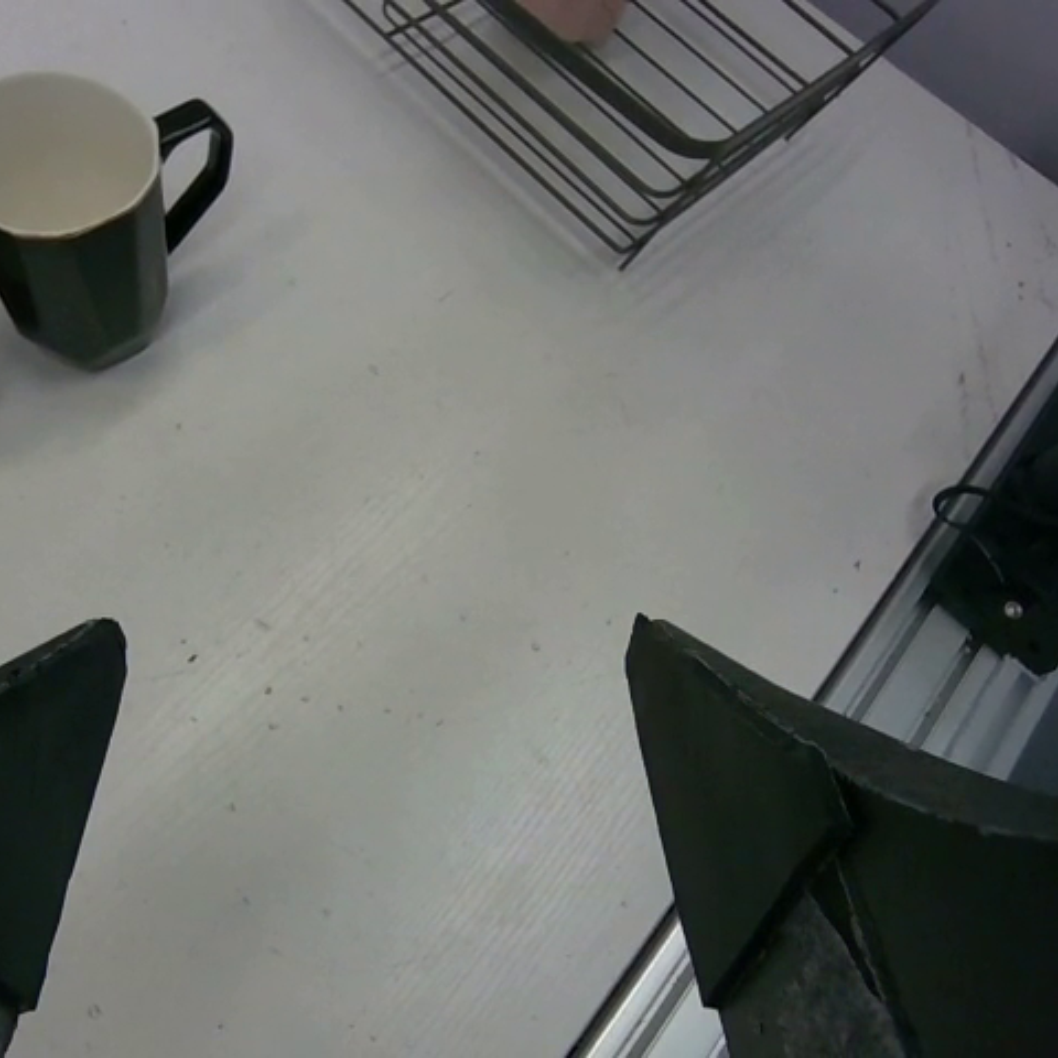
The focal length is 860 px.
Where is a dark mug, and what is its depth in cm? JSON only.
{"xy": [45, 164], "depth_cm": 33.8}
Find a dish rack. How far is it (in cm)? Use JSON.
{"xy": [732, 87], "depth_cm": 56.2}
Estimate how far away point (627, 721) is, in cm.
39.4
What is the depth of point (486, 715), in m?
0.384
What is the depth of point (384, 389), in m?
0.435
